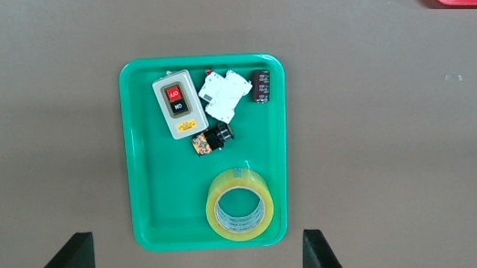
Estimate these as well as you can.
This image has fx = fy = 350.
- how far the green tray near x=139, y=155 from gripper fingers
Give it in metres. A rough figure will do. Digits only.
= 0.45
